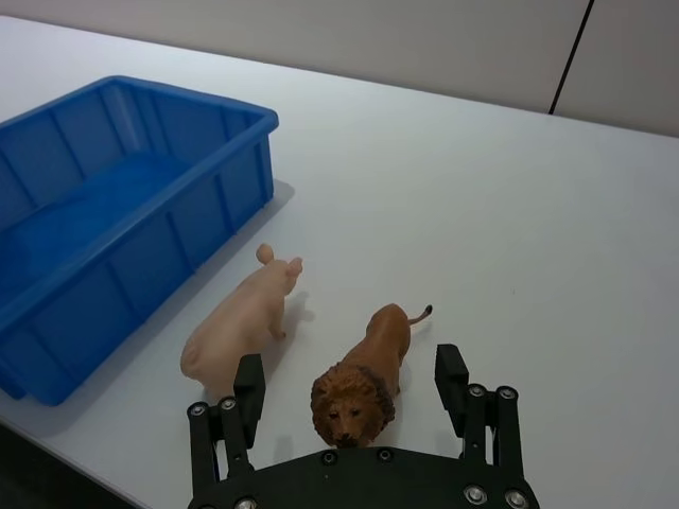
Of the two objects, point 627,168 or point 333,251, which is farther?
point 627,168

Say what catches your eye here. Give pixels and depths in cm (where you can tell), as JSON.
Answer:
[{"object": "blue box", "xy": [64, 287], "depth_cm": 19.4}, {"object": "pink pig", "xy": [239, 330], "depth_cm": 20.8}, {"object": "table", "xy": [477, 212], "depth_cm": 34.3}, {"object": "lion", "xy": [381, 351]}]

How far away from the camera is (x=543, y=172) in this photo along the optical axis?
0.382 m

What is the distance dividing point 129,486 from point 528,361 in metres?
0.220

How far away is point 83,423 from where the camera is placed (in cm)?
21.7

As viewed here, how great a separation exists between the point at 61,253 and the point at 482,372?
301mm

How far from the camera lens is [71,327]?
211 mm

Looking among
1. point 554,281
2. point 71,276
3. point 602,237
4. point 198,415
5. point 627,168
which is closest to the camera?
point 198,415

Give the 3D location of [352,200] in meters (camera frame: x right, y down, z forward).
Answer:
(0.013, -0.046, 0.357)

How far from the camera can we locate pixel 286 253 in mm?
311

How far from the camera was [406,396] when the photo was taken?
22.9 cm

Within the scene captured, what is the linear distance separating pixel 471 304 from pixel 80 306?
228 mm

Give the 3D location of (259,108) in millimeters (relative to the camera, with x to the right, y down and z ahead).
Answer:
(-60, -114, 323)

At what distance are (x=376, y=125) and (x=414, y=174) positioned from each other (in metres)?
0.100

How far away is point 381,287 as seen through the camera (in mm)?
287

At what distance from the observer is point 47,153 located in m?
0.330

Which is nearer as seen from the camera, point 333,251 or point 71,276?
point 71,276

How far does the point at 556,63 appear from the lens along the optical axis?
440 millimetres
